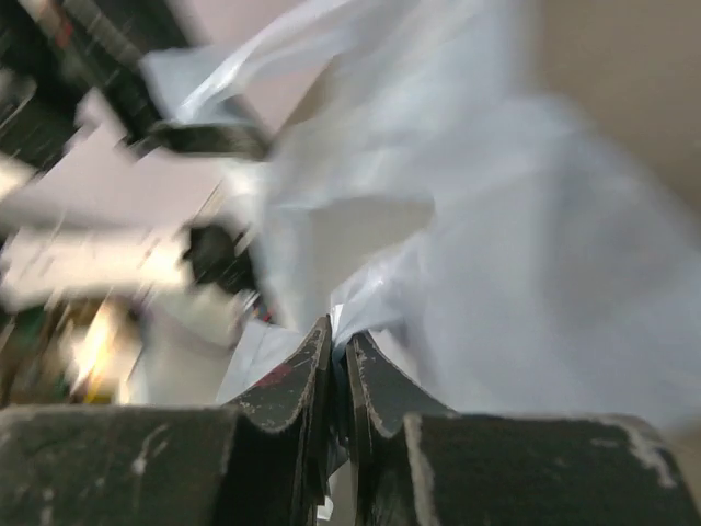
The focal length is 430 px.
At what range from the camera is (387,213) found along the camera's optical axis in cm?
51.6

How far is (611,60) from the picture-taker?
37.8 cm

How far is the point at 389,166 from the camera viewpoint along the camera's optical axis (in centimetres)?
51.9

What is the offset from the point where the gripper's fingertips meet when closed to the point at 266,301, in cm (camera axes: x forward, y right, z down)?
(47.3, -11.7, 3.1)

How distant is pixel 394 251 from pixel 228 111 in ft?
0.923

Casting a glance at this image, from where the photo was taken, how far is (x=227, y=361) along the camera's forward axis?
0.668 metres

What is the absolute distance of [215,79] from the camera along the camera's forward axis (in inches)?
9.43

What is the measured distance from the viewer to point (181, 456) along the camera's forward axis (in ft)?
0.102

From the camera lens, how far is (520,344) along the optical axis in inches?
13.97

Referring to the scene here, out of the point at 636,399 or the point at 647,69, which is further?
the point at 647,69

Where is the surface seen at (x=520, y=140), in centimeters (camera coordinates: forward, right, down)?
(40.9, 16.3, -12.1)

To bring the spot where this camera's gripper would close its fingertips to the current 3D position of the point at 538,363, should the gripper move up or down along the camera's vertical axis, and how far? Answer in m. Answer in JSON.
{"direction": "down", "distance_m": 0.057}

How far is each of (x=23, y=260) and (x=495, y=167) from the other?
51.2cm

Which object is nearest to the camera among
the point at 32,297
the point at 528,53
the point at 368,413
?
the point at 368,413

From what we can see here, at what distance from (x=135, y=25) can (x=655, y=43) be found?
39.9cm

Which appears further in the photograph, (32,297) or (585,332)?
(32,297)

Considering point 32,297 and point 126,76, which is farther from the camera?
point 32,297

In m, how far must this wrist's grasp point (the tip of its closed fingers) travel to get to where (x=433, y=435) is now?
0.117

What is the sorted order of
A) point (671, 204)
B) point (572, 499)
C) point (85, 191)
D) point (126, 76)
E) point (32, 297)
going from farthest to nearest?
point (85, 191), point (32, 297), point (671, 204), point (126, 76), point (572, 499)

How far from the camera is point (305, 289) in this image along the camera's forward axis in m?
0.587

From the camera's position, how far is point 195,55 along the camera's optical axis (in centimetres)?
24.1

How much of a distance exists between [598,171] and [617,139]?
0.103ft

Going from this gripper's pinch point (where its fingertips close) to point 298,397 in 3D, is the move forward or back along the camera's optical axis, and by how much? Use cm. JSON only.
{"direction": "back", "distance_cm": 6.9}

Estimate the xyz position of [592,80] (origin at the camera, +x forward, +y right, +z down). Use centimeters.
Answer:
(38.6, 22.0, -16.9)

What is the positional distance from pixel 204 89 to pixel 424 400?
0.726 ft

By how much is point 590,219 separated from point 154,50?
1.101ft

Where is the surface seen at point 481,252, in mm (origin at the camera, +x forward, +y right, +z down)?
(404, 123, -13)
